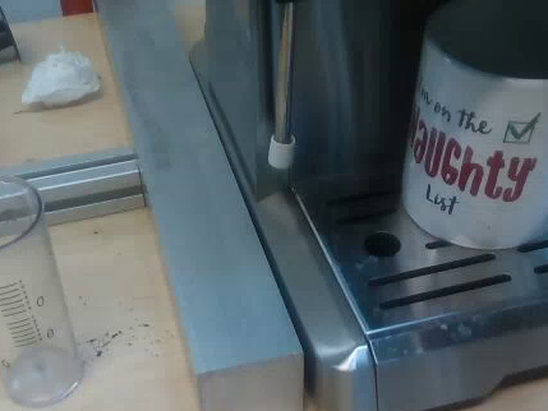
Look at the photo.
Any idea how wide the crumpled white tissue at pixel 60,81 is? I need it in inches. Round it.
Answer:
2 inches
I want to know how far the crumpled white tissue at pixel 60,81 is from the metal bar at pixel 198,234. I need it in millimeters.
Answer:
226 millimeters
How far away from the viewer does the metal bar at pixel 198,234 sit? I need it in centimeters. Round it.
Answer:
41 centimeters
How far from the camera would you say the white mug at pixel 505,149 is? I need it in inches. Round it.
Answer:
13 inches
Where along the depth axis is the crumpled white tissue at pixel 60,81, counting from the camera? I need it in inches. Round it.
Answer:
22 inches
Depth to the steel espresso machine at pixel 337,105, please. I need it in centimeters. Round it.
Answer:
39 centimeters
